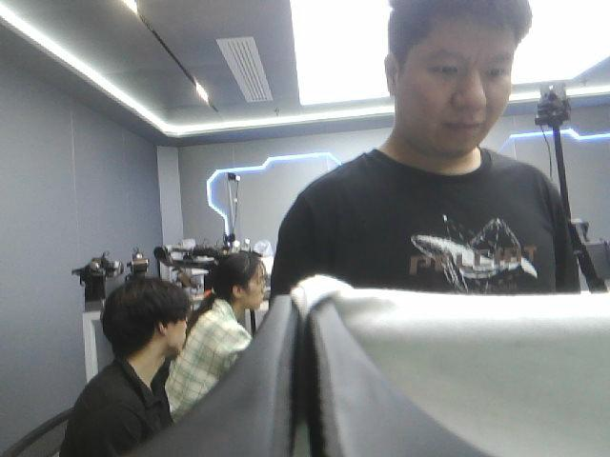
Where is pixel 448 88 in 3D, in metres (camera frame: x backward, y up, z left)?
(-0.462, 0.114, -0.144)

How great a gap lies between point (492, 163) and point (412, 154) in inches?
3.70

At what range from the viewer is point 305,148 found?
467.0 centimetres

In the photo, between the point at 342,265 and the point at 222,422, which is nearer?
the point at 222,422

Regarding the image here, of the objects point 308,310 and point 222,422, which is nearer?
point 222,422

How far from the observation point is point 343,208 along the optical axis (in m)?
0.53

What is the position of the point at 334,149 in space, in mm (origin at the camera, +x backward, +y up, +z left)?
(-4648, 546, -326)

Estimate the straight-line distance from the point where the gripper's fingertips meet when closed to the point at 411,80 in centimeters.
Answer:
41.1

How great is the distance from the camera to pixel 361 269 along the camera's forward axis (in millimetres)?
502

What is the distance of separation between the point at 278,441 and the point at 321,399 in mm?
13

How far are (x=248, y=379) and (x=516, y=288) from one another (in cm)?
46.7

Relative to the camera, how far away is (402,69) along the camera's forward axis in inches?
19.37

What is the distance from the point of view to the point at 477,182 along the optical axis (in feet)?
1.74

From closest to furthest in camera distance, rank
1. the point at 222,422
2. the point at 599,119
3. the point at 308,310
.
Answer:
1. the point at 222,422
2. the point at 308,310
3. the point at 599,119

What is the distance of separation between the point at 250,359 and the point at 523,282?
0.47 m

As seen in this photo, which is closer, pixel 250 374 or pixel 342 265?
pixel 250 374

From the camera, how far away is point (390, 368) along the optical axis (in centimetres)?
12.1

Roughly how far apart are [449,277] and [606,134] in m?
4.08

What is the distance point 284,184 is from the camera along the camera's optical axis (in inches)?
181.24

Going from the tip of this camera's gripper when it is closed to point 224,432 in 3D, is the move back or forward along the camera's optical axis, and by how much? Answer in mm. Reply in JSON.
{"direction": "back", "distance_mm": 57}

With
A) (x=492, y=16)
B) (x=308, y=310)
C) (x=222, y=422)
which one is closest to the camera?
(x=222, y=422)

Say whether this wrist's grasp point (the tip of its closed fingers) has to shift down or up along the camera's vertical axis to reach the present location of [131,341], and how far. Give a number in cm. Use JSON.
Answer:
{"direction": "down", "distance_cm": 28.4}

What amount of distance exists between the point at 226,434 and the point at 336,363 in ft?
0.09

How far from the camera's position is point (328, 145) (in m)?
4.66

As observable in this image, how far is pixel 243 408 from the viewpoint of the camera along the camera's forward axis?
70mm

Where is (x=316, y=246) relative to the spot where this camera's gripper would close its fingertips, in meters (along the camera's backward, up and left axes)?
(-0.410, -0.015, -0.016)

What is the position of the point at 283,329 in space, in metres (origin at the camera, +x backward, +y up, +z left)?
(-0.096, -0.025, 0.004)
